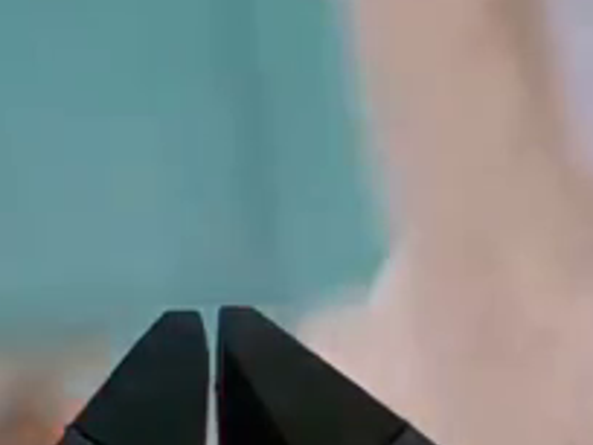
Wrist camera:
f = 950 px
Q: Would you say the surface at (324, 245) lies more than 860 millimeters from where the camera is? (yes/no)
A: No.
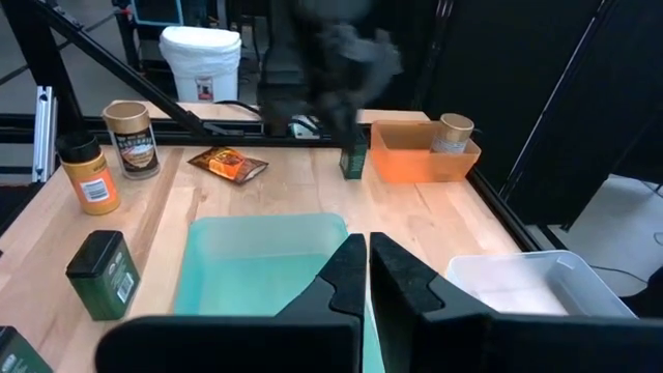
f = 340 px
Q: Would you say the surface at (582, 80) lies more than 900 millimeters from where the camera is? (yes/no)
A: Yes.
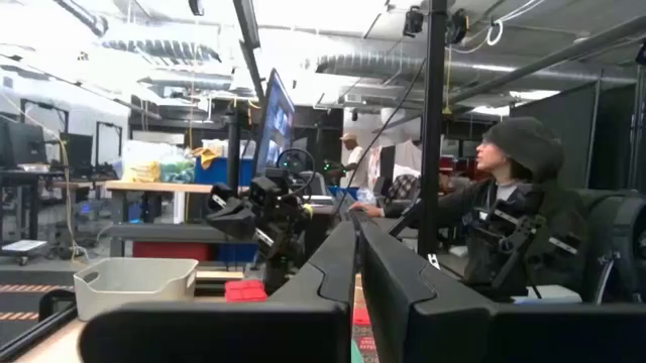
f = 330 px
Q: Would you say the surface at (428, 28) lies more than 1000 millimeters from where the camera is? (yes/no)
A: No.
